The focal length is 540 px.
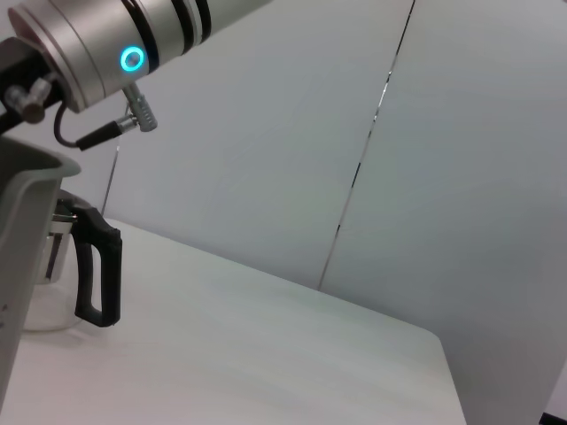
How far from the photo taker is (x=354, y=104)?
0.837 metres

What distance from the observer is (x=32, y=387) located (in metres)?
0.415

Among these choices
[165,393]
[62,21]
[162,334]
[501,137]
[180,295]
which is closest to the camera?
[62,21]

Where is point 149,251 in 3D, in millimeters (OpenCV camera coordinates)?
(-193, 51, 807)

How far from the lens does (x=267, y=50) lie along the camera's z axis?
2.740 feet

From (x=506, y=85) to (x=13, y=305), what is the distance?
0.745 m

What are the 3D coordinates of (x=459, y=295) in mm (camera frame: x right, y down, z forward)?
(289, 126, 866)

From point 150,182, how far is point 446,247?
491 mm

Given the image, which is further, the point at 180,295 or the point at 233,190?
the point at 233,190

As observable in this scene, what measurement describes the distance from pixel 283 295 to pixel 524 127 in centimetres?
43.8

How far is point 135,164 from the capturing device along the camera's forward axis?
89.6 centimetres

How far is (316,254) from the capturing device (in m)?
0.888

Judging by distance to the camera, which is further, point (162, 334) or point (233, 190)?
point (233, 190)

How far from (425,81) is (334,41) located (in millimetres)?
151

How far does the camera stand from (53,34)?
299mm

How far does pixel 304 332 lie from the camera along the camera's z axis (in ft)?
2.232

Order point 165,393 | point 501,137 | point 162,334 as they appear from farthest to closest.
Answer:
point 501,137 → point 162,334 → point 165,393

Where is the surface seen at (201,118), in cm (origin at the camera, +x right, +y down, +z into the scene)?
(-12.3, -15.8, 86.8)

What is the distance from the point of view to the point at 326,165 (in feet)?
2.818

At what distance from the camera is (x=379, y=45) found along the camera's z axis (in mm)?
817

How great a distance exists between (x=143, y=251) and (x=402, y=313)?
0.425 meters

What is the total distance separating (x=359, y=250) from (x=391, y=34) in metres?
0.337

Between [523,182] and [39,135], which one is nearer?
[39,135]
